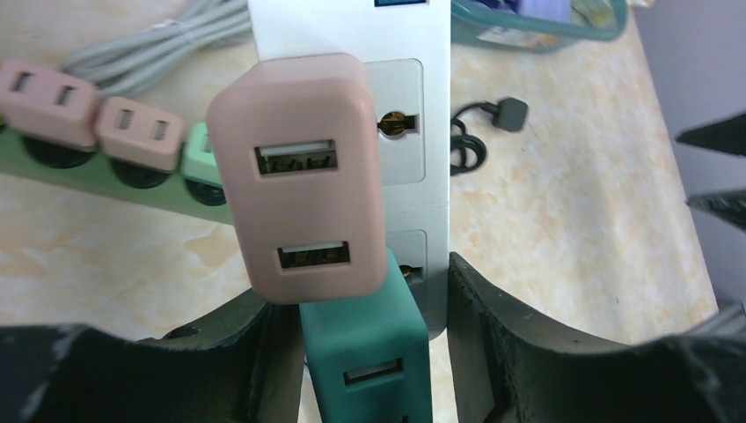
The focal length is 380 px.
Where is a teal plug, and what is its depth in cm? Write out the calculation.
Position in the image: (363, 330)
Endpoints: (306, 351), (427, 333)
Size in the image = sqrt((427 - 306)**2 + (351 - 333)**2) = 122 px
Real size ~ 2.7 cm
Distance from the camera = focal length * real size / size in the image = 380 * 2.7 / 122 = 8.4 cm
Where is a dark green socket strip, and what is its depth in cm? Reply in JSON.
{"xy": [89, 178], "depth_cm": 23.6}
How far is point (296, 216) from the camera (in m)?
0.07
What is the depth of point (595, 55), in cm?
61.0
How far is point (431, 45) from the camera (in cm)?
9.9
